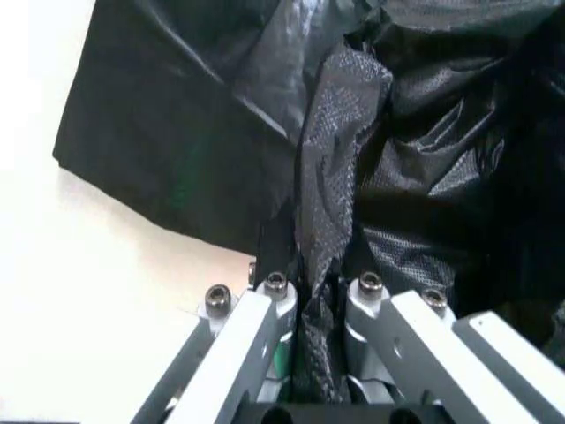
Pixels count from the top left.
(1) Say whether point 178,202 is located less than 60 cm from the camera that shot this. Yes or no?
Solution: Yes.
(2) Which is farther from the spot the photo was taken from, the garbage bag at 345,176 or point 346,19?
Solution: Point 346,19.
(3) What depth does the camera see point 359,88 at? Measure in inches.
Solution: 4.5 in.
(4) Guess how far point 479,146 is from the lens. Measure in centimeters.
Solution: 14.5 cm.
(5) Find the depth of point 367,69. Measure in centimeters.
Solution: 11.8 cm.
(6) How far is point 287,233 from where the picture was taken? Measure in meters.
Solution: 0.114 m.
